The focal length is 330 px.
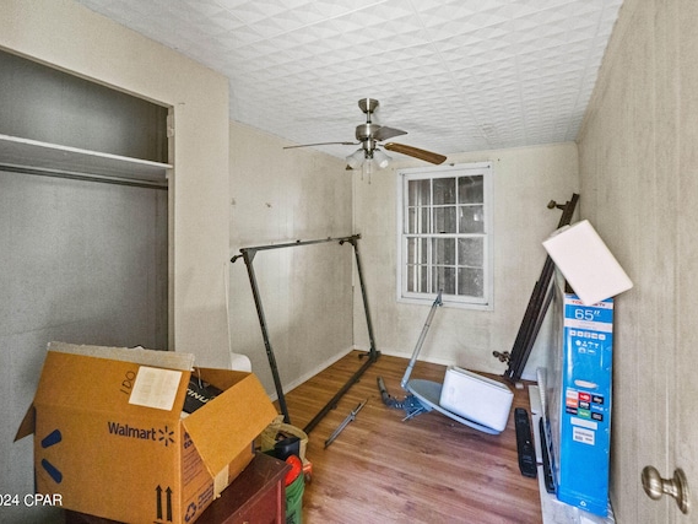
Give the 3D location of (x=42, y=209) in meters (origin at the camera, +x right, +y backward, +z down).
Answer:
(-1.35, -1.54, -0.23)

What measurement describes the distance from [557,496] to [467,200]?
10.0ft

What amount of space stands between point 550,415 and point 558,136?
265cm

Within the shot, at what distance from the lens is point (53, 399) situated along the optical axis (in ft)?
3.82

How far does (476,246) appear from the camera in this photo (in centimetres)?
403

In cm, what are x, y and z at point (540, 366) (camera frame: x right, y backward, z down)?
(219, -364, 119)

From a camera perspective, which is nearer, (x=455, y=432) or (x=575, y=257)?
(x=575, y=257)

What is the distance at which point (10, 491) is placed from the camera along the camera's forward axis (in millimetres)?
1454

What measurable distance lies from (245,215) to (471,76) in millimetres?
2104

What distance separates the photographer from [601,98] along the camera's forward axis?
2021 millimetres

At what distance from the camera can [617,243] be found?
160 centimetres

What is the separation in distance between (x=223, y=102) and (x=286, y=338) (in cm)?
229

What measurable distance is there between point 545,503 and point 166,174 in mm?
2881

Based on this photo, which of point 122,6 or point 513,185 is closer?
point 122,6

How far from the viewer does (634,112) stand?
1.30m

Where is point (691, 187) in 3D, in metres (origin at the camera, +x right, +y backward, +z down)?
(0.86, -0.78, -0.19)

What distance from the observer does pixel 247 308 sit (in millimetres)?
3031

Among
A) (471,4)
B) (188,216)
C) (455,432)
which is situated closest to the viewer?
(471,4)

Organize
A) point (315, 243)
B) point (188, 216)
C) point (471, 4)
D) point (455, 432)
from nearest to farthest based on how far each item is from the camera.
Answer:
1. point (471, 4)
2. point (188, 216)
3. point (455, 432)
4. point (315, 243)

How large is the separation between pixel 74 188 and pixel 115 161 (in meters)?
0.29

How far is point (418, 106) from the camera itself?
99.1 inches

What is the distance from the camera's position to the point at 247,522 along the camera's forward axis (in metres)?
1.12

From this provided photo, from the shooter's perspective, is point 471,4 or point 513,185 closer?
point 471,4
